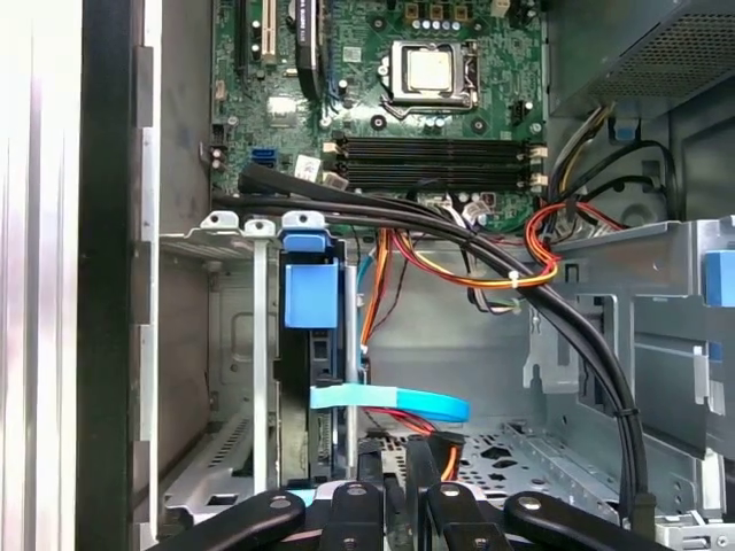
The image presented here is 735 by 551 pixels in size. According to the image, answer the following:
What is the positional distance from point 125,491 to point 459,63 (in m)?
0.331

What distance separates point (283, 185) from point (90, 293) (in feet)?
0.411

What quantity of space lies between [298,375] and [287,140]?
0.199 m

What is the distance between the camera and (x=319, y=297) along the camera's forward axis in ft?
0.612

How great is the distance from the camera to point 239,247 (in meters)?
0.237

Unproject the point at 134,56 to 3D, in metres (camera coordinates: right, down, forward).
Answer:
(-0.089, -0.085, 0.171)

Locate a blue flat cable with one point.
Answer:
(391, 402)

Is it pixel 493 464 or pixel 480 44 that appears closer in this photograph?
pixel 493 464

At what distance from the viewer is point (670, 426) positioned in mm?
212

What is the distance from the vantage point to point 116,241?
0.545ft

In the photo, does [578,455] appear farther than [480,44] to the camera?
No

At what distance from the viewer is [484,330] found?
351mm

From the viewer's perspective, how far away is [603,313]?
0.276 metres

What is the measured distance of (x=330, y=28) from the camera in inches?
12.50

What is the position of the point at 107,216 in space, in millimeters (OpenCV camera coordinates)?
(-96, -24, 166)

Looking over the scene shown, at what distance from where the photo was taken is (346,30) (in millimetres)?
334

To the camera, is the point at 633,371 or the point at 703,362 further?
the point at 633,371

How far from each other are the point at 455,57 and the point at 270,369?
268 mm
